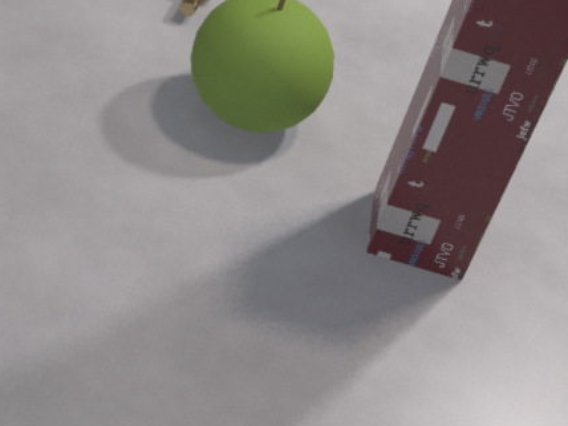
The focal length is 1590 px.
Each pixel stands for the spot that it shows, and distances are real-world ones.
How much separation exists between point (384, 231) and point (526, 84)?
96mm

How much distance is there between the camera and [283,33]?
0.686 meters

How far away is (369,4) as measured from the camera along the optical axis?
82.8 cm

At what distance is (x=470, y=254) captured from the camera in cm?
67.6

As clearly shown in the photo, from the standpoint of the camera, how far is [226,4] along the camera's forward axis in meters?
0.701

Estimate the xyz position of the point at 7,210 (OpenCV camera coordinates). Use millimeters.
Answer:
(-113, -1, 644)

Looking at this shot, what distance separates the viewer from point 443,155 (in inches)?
25.36

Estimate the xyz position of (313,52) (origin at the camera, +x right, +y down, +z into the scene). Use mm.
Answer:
(13, -70, 692)

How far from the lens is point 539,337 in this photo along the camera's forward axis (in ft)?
2.210

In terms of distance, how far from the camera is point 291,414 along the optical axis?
604 millimetres

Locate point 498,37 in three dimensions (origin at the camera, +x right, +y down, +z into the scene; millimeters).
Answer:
(82, -67, 605)

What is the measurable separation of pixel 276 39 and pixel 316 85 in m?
0.029

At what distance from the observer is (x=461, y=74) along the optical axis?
0.618m

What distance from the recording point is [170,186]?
2.235 ft
